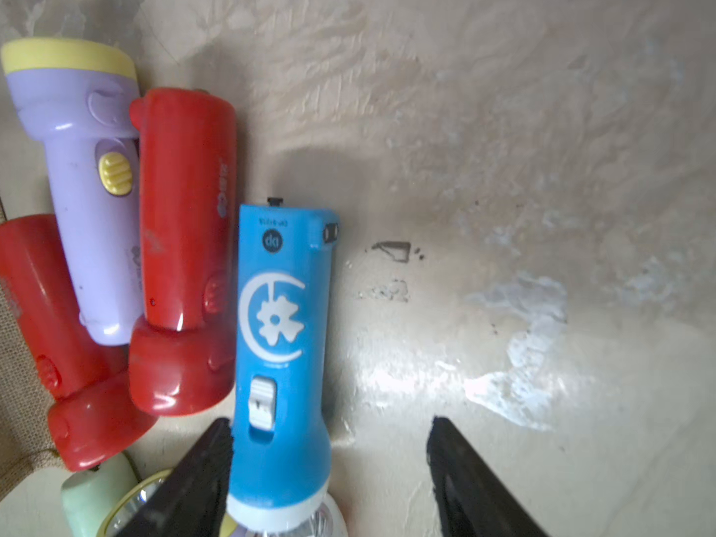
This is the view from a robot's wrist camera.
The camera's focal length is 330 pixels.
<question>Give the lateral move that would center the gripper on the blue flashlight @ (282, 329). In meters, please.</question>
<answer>0.019 to the left</answer>
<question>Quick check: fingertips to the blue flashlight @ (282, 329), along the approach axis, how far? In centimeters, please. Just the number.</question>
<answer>3.6</answer>
